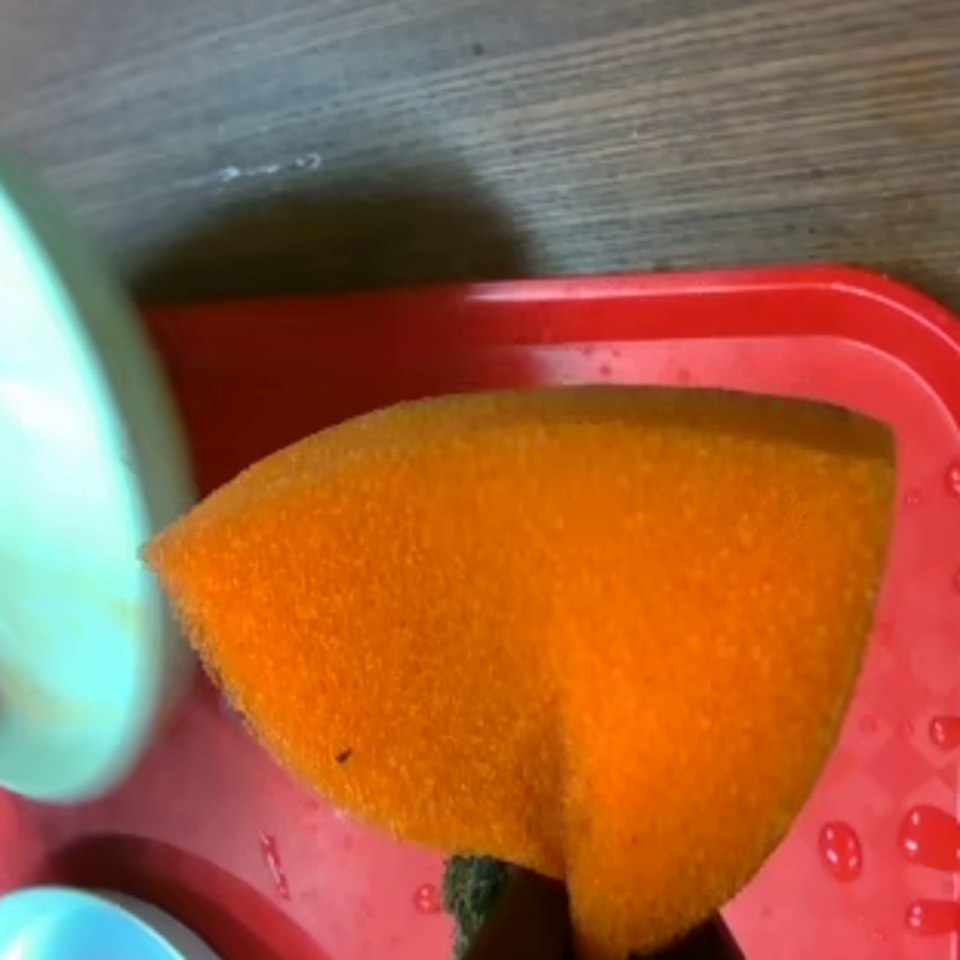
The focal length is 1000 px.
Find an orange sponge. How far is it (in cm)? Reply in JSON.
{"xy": [521, 592], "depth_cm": 7.7}
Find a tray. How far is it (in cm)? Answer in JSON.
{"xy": [875, 915], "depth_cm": 23.9}
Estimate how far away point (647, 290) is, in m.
0.22
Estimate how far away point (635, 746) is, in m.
0.07
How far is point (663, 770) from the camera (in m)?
0.07
